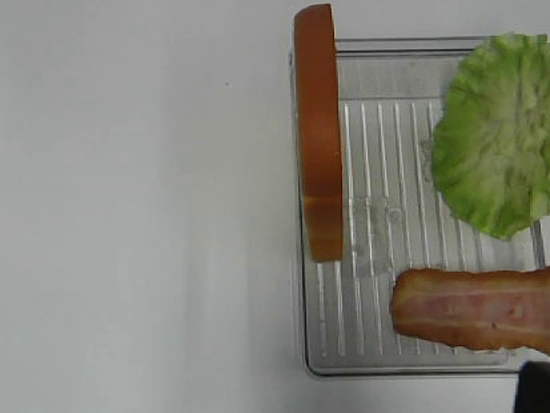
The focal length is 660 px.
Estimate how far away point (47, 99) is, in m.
0.426
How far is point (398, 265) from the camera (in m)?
0.405
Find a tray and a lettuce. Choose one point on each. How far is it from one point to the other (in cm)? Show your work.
Tray: pixel (393, 81), depth ≈ 42.0 cm
Lettuce: pixel (500, 135), depth ≈ 39.0 cm
Gap across the image ≈ 6.8 cm
Depth gap = 42.0 − 39.0 = 3.0 cm
Distance = √(gap across the image² + depth gap²) = √(6.8² + 3.0²) = 7.4 cm
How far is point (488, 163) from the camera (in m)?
0.399
